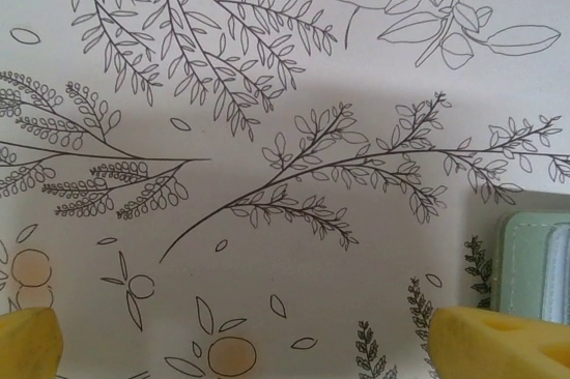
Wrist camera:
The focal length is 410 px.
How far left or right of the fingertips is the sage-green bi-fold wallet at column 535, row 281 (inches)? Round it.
Estimate: 3 in to the right.
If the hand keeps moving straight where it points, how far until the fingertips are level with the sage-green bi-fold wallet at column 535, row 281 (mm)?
Still 11 mm.
